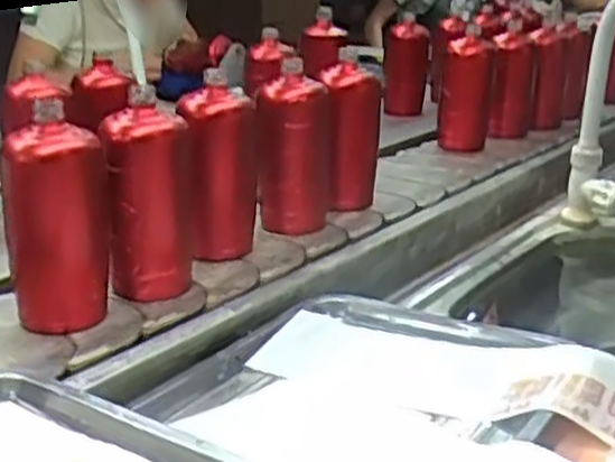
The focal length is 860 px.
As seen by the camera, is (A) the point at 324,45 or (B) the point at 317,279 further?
(A) the point at 324,45

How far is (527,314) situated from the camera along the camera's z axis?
40.12 inches

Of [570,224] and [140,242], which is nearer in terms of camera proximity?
[140,242]

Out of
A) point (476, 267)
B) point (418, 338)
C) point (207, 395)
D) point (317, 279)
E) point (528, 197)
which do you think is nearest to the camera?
point (207, 395)

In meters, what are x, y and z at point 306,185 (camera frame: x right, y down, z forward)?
(-0.001, -0.054, 1.020)

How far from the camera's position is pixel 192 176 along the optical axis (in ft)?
2.733

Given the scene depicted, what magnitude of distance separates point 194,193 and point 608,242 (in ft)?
1.746

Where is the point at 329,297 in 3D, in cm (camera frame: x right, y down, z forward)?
(2.1, 6.2, 79.4)

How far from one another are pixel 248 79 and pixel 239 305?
0.728 metres

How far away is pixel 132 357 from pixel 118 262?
164 millimetres

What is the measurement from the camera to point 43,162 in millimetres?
679

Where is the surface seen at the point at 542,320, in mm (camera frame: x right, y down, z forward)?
(268, 101, 988)

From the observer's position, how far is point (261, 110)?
93.7cm

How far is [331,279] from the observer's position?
2.792 feet

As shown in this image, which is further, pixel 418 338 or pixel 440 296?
pixel 440 296

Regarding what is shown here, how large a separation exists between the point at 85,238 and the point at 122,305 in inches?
3.25

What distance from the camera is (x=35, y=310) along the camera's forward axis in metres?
0.739

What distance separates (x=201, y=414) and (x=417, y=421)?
0.166 metres

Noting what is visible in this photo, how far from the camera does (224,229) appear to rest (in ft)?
2.905

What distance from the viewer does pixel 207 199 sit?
86.4 cm

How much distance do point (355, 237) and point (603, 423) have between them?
41.6 centimetres

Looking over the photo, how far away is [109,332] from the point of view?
2.363 ft

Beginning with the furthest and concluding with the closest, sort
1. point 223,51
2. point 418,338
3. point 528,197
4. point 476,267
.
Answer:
1. point 223,51
2. point 528,197
3. point 476,267
4. point 418,338
